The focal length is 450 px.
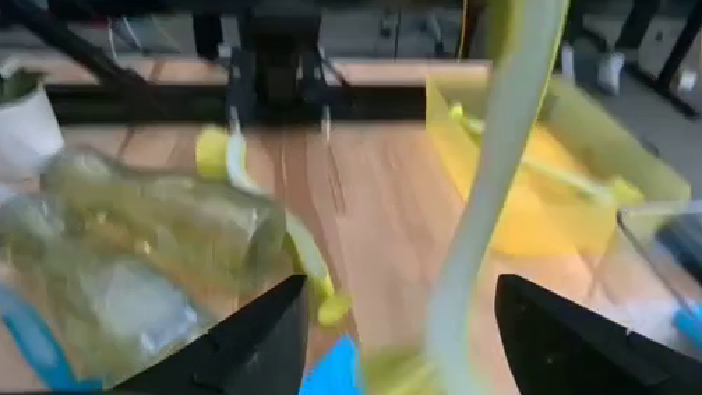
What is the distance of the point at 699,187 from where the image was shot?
2046mm

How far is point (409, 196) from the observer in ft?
1.55

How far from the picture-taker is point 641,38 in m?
3.06

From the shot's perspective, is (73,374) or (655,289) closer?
(73,374)

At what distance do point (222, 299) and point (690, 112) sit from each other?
320.7 centimetres

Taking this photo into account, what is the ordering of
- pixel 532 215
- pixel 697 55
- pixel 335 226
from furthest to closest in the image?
pixel 697 55, pixel 335 226, pixel 532 215

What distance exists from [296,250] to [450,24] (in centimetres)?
306.6

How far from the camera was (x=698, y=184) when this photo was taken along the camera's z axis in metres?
2.07

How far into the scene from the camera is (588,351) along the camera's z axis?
6.8 cm

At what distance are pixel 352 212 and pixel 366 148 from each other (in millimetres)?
116

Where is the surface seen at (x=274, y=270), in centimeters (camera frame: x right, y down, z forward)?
(-6.4, 6.1, 37.8)

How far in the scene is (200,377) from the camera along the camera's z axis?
60 mm

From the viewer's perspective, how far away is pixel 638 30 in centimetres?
302.8

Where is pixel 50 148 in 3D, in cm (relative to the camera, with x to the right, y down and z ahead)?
(-29.5, -4.8, 45.4)

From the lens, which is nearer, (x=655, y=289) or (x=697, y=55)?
(x=655, y=289)

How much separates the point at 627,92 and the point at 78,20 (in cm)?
304.4

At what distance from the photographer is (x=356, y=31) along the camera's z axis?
302.1 centimetres
